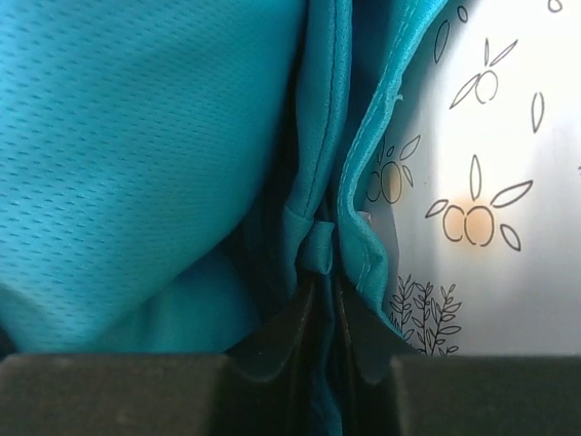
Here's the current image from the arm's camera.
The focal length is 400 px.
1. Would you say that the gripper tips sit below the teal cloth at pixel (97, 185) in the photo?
Yes.
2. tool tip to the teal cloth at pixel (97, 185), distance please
That's about 89 millimeters.
